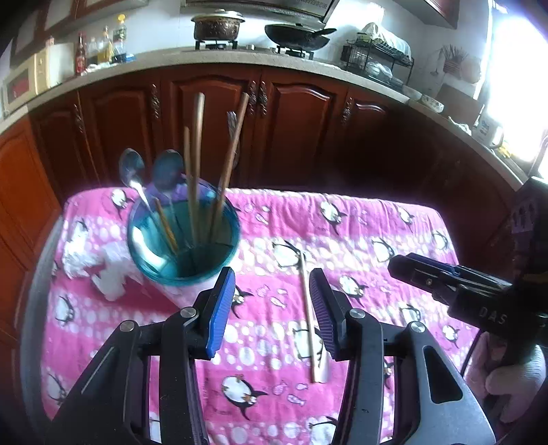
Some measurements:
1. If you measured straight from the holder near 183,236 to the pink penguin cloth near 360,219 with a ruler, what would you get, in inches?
12.1 inches
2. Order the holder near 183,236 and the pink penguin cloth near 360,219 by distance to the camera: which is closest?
the holder
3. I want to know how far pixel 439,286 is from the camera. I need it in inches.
4.2 inches
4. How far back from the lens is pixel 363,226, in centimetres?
37.5 centimetres
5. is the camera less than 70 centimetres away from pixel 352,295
yep
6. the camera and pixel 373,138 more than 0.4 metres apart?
yep
